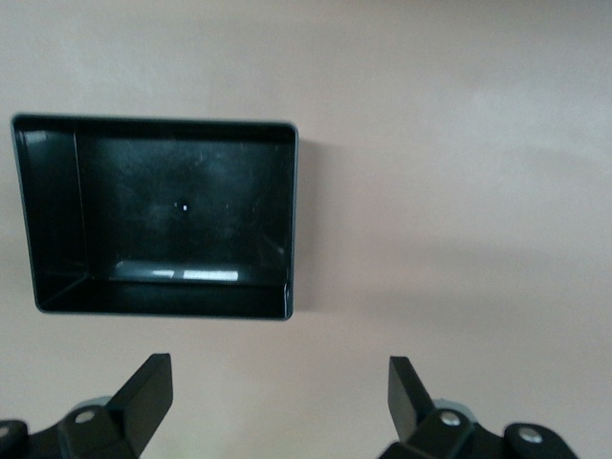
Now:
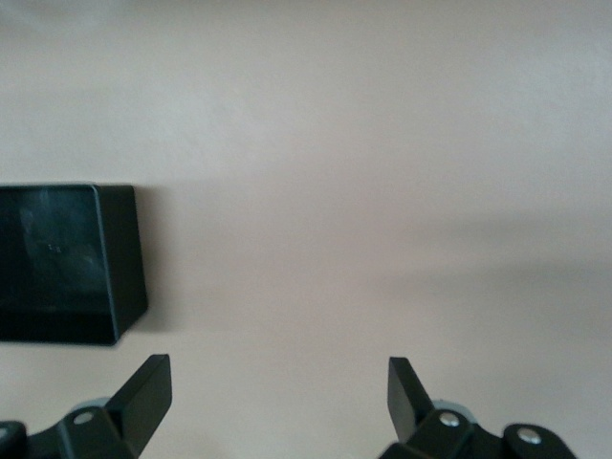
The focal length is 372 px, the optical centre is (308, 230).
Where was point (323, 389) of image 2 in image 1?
[120, 372]
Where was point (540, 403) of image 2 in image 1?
[329, 412]
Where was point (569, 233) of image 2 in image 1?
[378, 257]
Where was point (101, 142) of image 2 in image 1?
out of view
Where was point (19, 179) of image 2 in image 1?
out of view
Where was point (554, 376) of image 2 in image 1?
[345, 388]
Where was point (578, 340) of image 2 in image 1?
[370, 358]
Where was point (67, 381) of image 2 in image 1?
out of view
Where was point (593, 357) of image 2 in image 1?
[381, 375]
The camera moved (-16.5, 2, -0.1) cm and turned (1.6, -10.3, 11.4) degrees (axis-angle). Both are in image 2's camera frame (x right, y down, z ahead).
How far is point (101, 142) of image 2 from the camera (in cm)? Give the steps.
Same point in image 1: out of view, so can't triangulate
Estimated depth ≈ 58.3 cm
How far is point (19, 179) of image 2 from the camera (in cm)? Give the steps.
Same point in image 1: out of view, so can't triangulate
Estimated depth ≈ 61.2 cm
